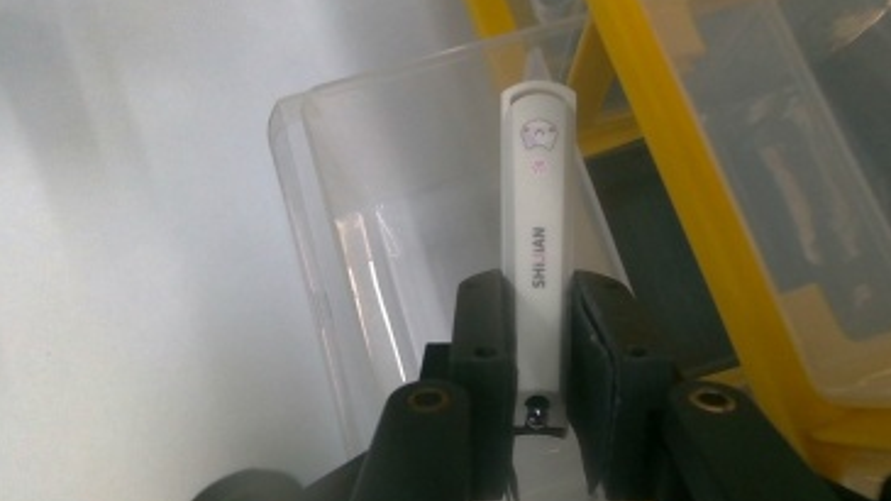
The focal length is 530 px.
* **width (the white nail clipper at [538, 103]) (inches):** 0.4
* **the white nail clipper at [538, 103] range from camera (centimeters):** 8.9
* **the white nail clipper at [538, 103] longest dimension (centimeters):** 5.9
